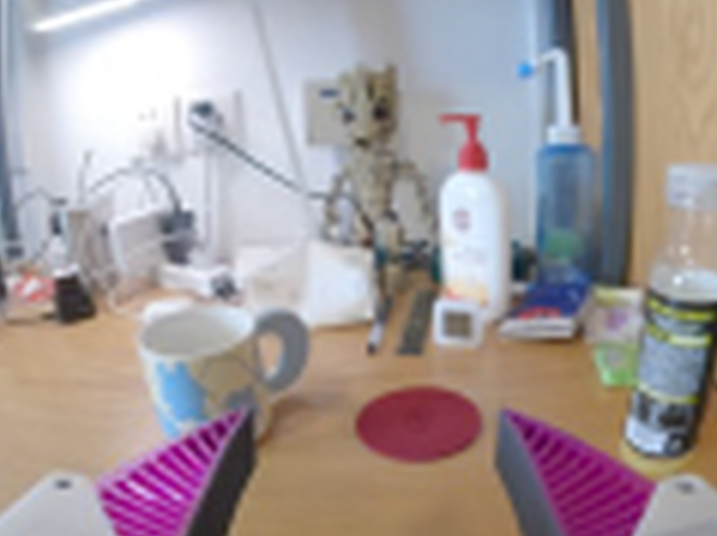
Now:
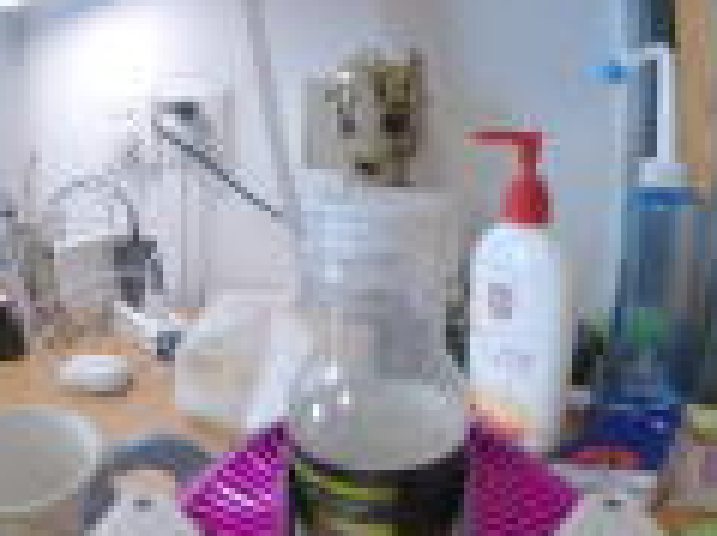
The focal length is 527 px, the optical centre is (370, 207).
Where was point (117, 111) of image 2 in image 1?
[141, 113]
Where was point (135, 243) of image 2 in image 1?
[178, 215]
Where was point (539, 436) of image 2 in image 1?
[495, 306]
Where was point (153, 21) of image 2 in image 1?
[170, 38]
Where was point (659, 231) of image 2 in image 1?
[565, 175]
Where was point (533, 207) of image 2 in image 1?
[476, 161]
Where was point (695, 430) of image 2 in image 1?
[599, 300]
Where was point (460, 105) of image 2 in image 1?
[417, 94]
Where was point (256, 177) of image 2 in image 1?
[271, 156]
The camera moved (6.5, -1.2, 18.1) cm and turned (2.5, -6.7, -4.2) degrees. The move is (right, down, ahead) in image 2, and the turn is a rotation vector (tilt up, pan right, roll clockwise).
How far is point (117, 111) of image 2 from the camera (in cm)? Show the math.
In image 1: (141, 113)
Lens distortion: too large to triangulate
Depth ≈ 57.2 cm
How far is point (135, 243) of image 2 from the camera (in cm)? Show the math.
In image 1: (178, 215)
Lens distortion: too large to triangulate
Depth ≈ 48.7 cm
